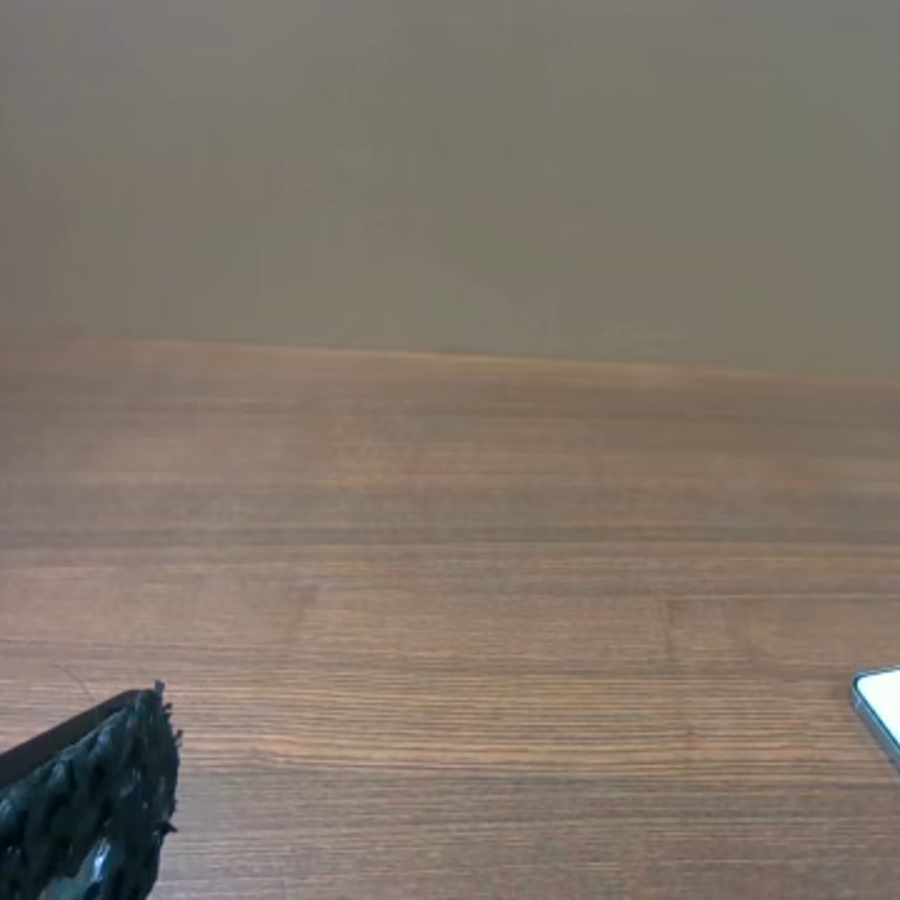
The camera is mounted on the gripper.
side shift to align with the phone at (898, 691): right: 13.6 cm
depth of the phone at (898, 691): 33.3 cm
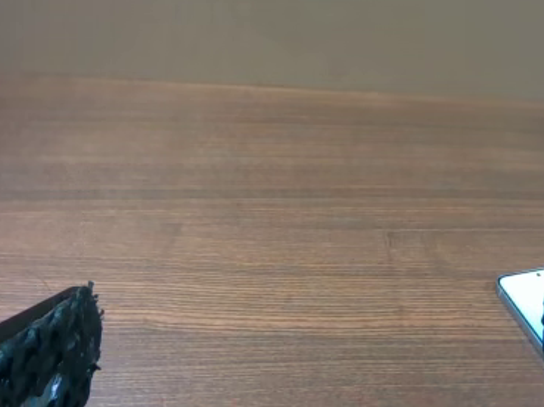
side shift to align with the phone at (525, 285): right: 13.7 cm
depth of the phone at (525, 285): 33.4 cm
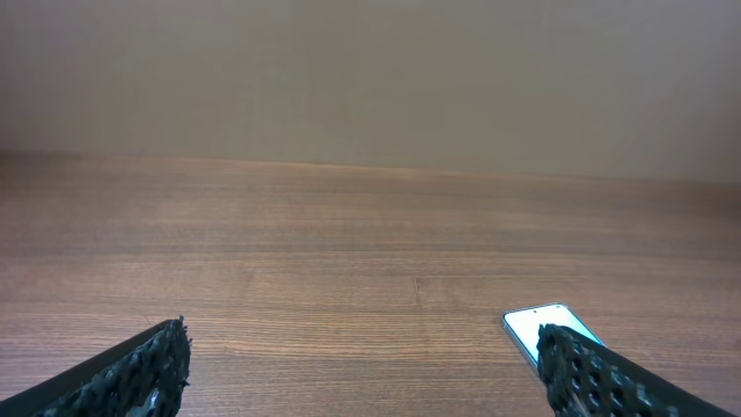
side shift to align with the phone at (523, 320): right: 13.6 cm
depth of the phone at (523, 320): 33.3 cm
